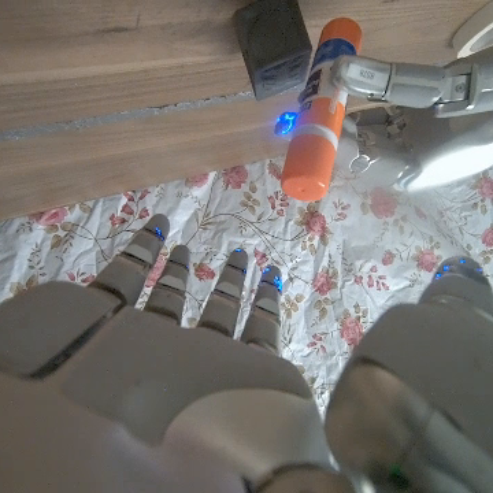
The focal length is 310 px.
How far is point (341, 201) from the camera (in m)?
0.726
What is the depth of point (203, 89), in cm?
36.5
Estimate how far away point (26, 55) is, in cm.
24.0
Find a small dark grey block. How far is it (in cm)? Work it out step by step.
Pixel: (270, 26)
Endpoints: (242, 55), (306, 35)
Size in pixels = √((306 - 242)² + (55 - 35)²) = 67 px
Actual size ≈ 5.7 cm
Distance = focal length · actual size / size in pixels = 310 · 5.7 / 67 = 26.4 cm
